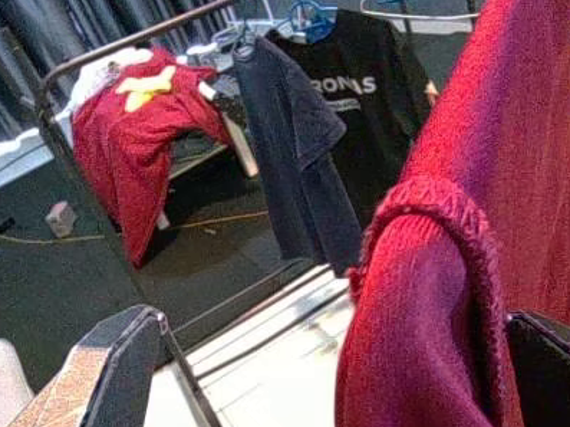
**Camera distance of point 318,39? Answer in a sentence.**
It's roughly 1149 millimetres from the lens.

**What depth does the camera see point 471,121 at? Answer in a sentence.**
The camera is 107 millimetres from point 471,121.

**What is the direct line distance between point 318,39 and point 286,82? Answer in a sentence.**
The distance is about 102 millimetres.

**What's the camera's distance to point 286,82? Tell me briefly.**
Close to 1166 millimetres.

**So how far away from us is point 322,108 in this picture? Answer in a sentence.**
The depth is 1178 millimetres.

